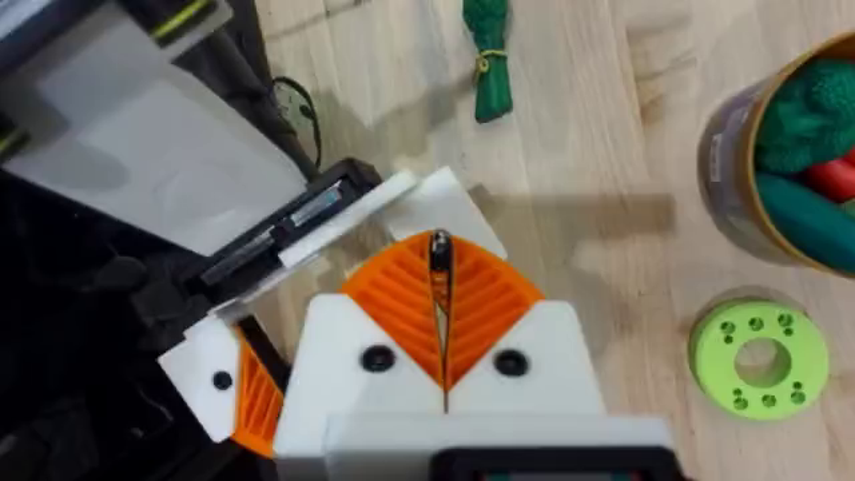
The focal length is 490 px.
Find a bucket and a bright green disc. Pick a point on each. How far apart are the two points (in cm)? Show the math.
Bucket: pixel (726, 147), depth ≈ 30.5 cm
Bright green disc: pixel (764, 396), depth ≈ 36.3 cm
Gap across the image ≈ 18.6 cm
Depth gap = 36.3 - 30.5 = 5.8 cm
Straight-line distance = √(gap across the image² + depth gap²) = √(18.6² + 5.8²) = 19.5 cm
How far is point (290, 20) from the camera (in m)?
0.411
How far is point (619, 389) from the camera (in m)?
0.390
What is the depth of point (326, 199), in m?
0.214
